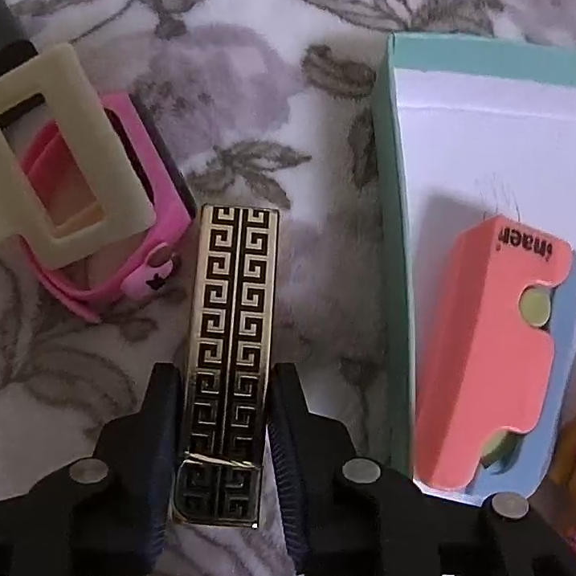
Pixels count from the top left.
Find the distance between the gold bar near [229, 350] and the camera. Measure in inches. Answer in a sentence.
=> The depth of the gold bar near [229, 350] is 4.6 inches.
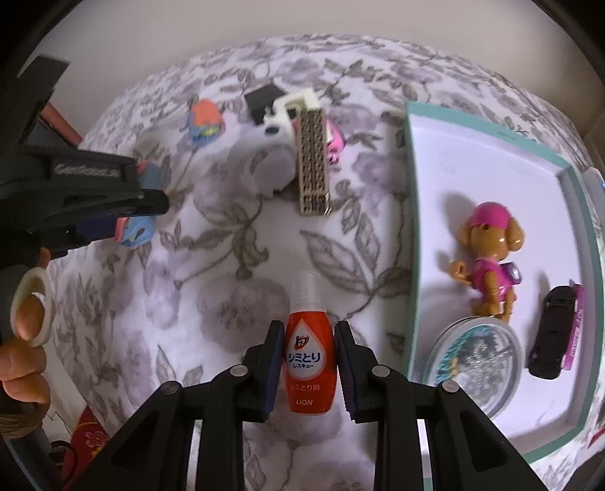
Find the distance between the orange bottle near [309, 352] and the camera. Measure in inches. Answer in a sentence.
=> The depth of the orange bottle near [309, 352] is 3.9 inches.
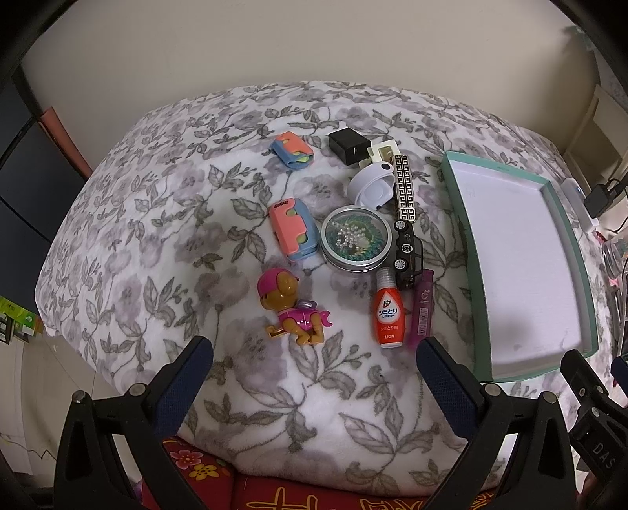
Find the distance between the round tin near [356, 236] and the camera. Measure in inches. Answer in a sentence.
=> The depth of the round tin near [356, 236] is 8.9 inches.
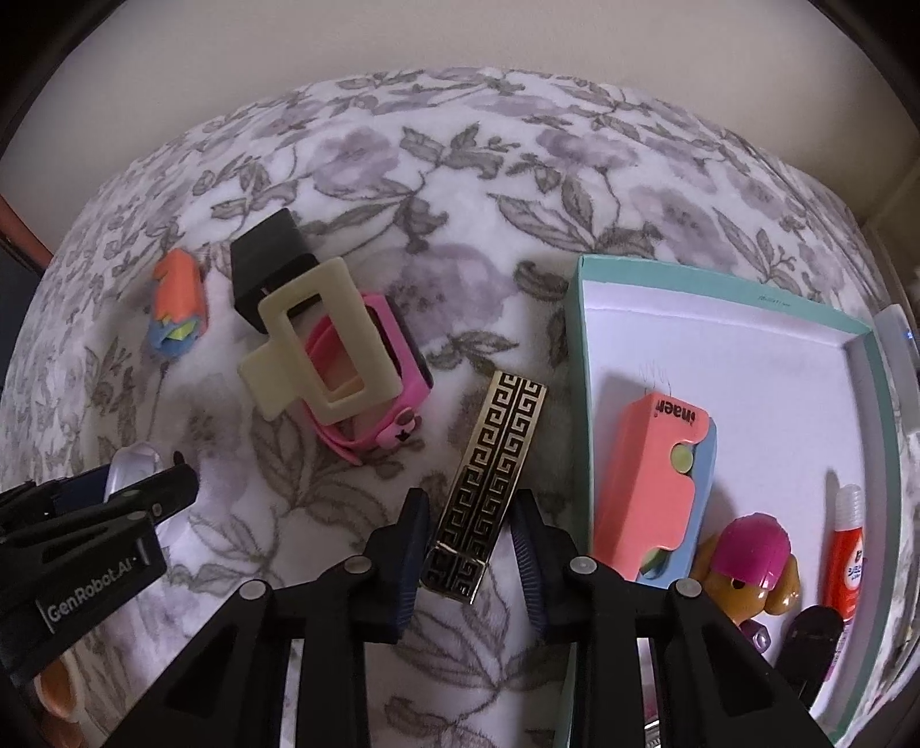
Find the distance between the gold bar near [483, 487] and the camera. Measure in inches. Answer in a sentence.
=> The depth of the gold bar near [483, 487] is 4.6 inches.
